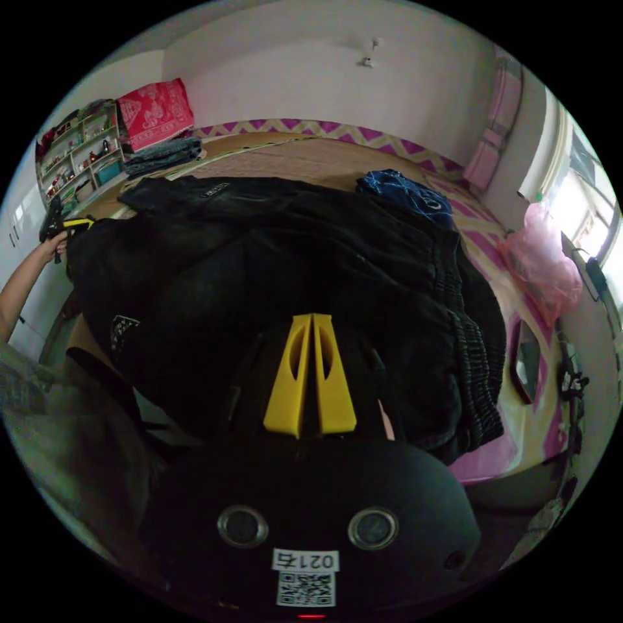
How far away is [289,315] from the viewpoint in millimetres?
194

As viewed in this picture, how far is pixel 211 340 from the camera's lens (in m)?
0.18

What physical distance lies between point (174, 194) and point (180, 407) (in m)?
0.60

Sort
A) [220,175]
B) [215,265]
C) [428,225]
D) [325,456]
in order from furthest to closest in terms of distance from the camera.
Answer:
[220,175] > [428,225] > [215,265] > [325,456]

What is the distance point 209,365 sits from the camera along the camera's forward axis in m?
0.17

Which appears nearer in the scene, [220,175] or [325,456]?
[325,456]

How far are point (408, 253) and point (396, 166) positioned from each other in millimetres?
1164

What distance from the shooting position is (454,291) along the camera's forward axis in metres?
0.24

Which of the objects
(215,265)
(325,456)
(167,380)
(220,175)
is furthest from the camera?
(220,175)

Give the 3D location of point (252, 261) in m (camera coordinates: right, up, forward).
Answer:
(-0.074, 0.066, 0.209)

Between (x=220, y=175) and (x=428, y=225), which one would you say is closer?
(x=428, y=225)

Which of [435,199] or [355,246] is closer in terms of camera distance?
[355,246]

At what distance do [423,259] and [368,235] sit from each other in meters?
0.11

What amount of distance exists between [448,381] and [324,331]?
0.564 feet

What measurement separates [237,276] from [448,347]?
0.27 metres

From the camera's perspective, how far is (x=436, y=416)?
148 mm

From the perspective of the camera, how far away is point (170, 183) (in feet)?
1.47

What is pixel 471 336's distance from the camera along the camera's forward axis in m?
0.19

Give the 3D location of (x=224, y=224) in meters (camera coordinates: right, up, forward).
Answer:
(-0.168, 0.172, 0.296)

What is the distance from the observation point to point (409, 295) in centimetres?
20.2

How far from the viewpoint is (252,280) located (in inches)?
8.03

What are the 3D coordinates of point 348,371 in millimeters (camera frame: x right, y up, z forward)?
(15, -24, 79)

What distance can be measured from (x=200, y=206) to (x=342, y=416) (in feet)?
1.65
